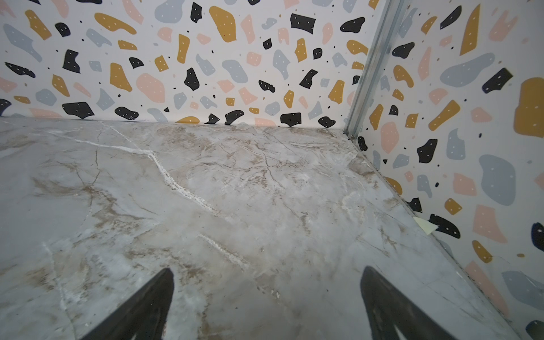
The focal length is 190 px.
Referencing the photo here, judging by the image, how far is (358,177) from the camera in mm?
340

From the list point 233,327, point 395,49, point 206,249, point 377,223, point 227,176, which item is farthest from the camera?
point 395,49

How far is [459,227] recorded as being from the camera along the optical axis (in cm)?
28.2

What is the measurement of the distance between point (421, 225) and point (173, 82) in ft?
1.716

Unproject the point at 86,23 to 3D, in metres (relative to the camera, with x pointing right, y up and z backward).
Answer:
(-0.339, 0.254, -0.358)

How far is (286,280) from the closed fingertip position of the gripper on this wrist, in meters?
0.117

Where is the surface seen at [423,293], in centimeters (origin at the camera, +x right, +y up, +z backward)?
(16.2, -12.1, -19.8)

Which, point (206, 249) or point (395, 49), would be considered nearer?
point (206, 249)

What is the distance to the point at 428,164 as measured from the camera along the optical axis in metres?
0.328

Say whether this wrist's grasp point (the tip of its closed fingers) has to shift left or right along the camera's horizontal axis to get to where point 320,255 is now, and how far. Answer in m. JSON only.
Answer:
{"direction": "right", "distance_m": 0.062}

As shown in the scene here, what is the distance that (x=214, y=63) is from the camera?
0.415 meters

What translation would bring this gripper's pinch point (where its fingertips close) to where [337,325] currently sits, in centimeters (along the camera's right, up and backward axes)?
(6.3, -8.1, -7.5)

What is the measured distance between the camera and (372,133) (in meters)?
0.463

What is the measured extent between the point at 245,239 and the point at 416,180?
32.8 centimetres

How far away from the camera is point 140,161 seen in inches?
12.62

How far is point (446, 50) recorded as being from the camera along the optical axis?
0.297 m

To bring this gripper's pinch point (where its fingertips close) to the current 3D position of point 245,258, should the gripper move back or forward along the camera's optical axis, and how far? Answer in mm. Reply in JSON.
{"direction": "forward", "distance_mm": 114}

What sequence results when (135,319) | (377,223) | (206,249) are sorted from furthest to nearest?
(377,223) > (206,249) > (135,319)

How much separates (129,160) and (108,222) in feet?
0.410

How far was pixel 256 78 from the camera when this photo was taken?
1.446ft

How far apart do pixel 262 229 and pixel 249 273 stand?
5.3cm

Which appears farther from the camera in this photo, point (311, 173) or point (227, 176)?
point (311, 173)

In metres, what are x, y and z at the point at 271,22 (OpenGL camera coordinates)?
(0.007, 0.275, -0.386)

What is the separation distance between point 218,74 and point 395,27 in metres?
0.376

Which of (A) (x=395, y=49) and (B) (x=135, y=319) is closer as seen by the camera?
(B) (x=135, y=319)

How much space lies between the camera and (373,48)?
16.43 inches

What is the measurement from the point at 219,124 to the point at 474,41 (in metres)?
0.471
